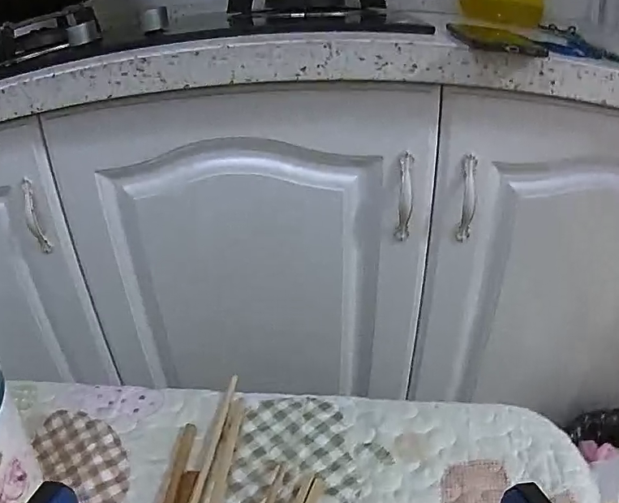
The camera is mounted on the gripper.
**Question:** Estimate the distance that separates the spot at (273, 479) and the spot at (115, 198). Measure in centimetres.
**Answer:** approx. 38.2cm

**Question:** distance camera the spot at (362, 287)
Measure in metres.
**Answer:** approx. 0.617m

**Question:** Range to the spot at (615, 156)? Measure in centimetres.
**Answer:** approx. 50.1cm

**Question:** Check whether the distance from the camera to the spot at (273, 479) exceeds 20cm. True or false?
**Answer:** true

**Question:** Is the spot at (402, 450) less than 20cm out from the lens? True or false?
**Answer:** false

